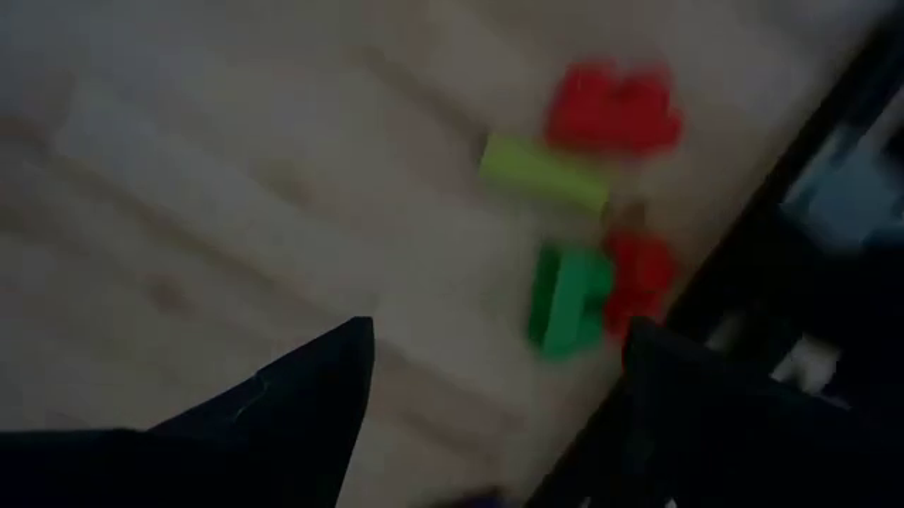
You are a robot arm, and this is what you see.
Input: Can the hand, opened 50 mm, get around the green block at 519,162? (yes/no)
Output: yes
